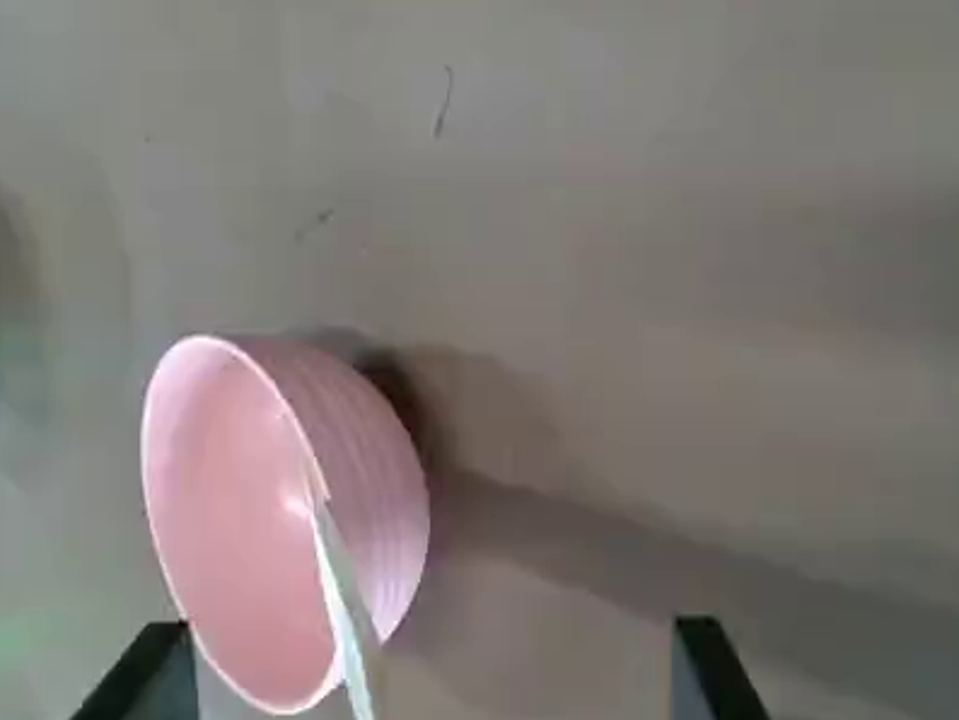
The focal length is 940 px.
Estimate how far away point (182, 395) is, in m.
0.318
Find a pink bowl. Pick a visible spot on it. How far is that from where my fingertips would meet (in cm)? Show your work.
Where the fingertips would meet: at (439, 634), depth ≈ 15.6 cm
Pink bowl: at (259, 424), depth ≈ 33.5 cm
Forward = object depth - fingertip depth = 33.5 - 15.6 = 17.9 cm
Right of the fingertips ≈ -7.4 cm
Down from the fingertips ≈ -1.2 cm
Total distance = √(forward² + right² + down²) = √(17.9² + (-7.4)² + (-1.2)²) = 19.4 cm
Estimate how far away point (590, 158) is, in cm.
24.2
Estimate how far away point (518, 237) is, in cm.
26.5
